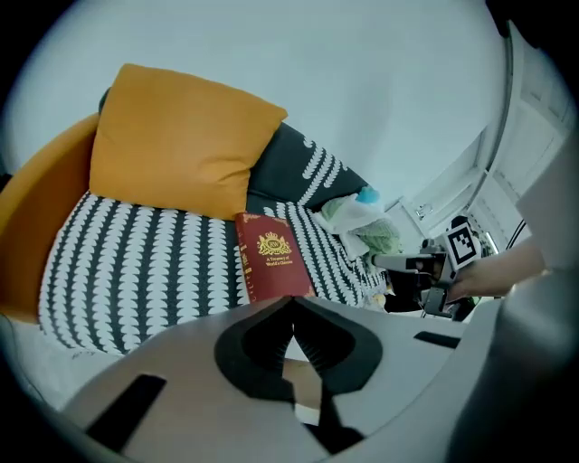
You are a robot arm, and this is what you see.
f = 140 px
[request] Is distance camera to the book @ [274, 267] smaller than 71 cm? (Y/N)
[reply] Y
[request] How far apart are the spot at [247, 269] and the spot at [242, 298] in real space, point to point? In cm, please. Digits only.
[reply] 7.5
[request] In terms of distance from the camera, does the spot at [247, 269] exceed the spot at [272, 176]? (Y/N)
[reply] N
